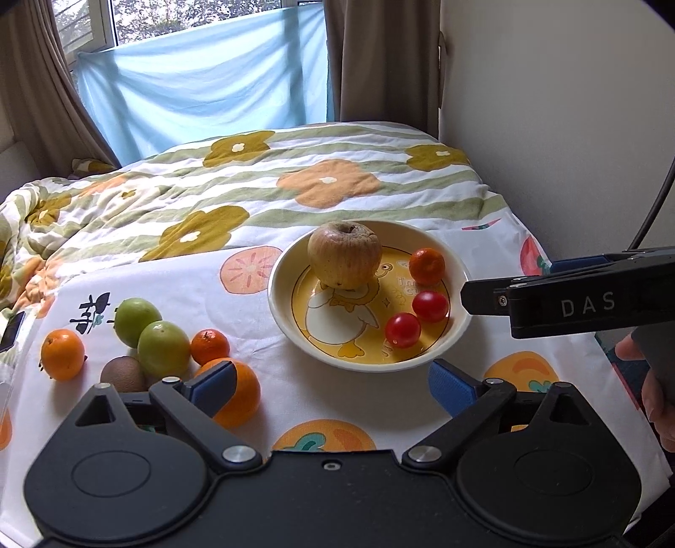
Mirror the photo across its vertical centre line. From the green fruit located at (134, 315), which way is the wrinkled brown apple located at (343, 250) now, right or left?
left
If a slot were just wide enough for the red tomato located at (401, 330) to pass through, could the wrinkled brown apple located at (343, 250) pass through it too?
no
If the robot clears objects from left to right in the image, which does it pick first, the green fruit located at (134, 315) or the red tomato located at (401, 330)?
the green fruit
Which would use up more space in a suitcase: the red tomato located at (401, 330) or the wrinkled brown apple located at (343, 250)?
the wrinkled brown apple
